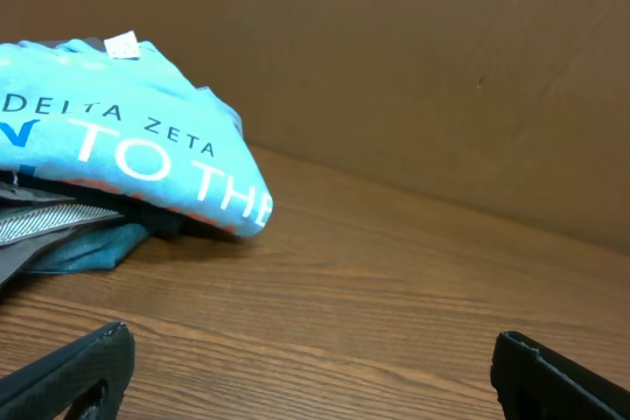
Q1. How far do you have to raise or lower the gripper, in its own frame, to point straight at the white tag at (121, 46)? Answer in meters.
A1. 0.056 up

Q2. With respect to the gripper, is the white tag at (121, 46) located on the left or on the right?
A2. left

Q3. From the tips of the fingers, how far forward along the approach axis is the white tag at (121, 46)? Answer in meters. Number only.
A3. 0.298

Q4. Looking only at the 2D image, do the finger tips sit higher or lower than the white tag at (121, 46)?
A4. lower

